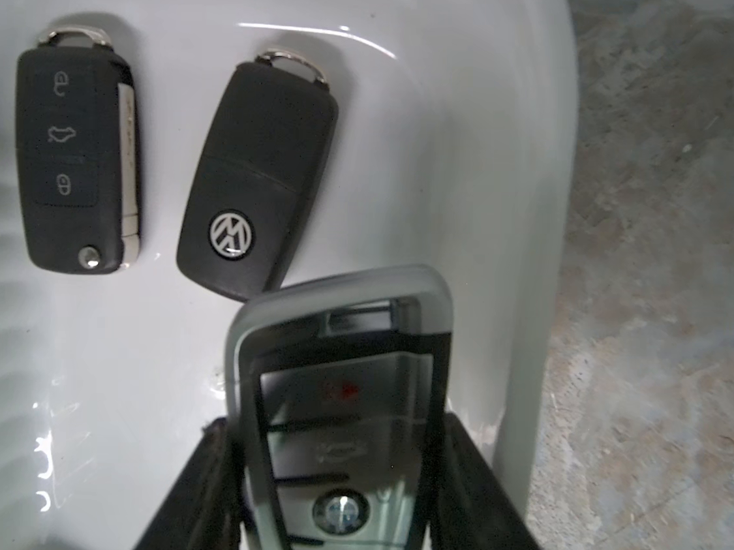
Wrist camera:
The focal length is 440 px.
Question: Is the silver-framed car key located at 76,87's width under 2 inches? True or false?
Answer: True.

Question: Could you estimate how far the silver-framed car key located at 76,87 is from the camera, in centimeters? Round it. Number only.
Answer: 13

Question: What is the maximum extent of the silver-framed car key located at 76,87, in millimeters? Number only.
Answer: 72

